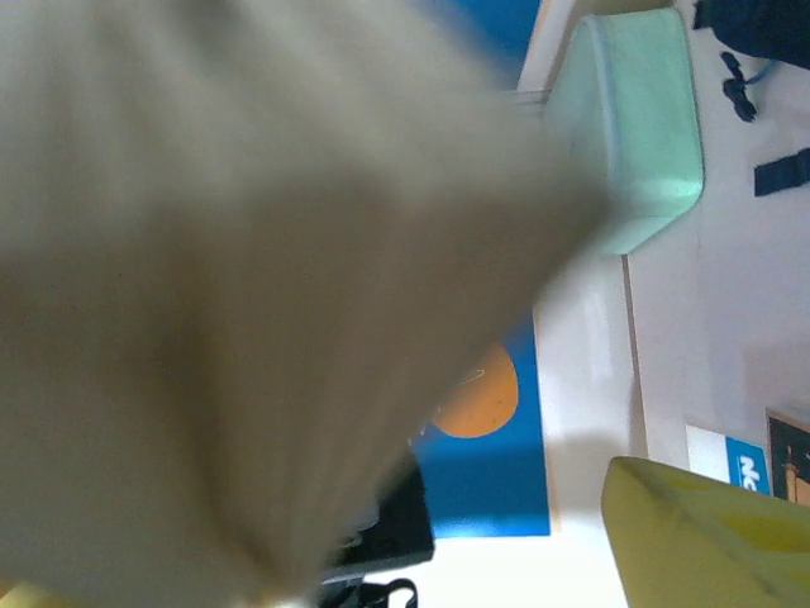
Would moving the gripper left take it toward the dark strap near (x=789, y=171)?
A: Yes
B: No
B
is the gripper right of the backpack near (x=761, y=28)?
A: Yes
B: No
B
To place the backpack near (x=761, y=28) at the dark strap near (x=789, y=171), would a person move it down or up in the picture?
A: down
B: up
A
